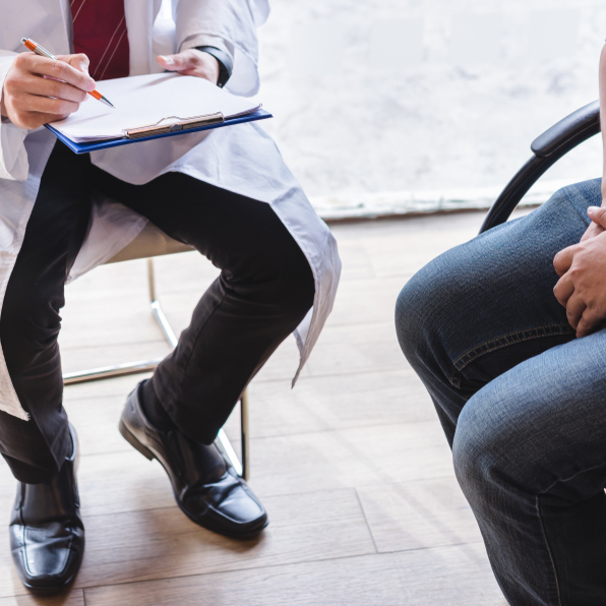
Input: Looking at this photo, what's the depth of the spot at pixel (577, 502) in meters? Return JSON.
Output: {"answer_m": 1.27}
Input: Please give distance of the black trousers located at (213, 328) from the clipboard located at (161, 129). Give it in meters. Return JSON.
Output: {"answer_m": 0.35}
Input: So how far away from us is the black trousers in this picture in meters? Return JSON.
Output: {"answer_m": 1.63}
Input: Is the black leather shoe located at (48, 529) less than 0.7 m away from where the picture was taken? Return JSON.
Output: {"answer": false}
Input: Checking: how far is the clipboard from my camera right now in meters? Return JSON.
Output: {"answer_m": 1.37}
Input: How far is the spot at pixel (311, 430) from where the picture was taken in meters? Return JSON.
Output: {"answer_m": 1.89}
Input: Which sits further from the lens, the spot at pixel (559, 504) or the spot at pixel (397, 486)? Return JSON.
Output: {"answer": "spot at pixel (397, 486)"}
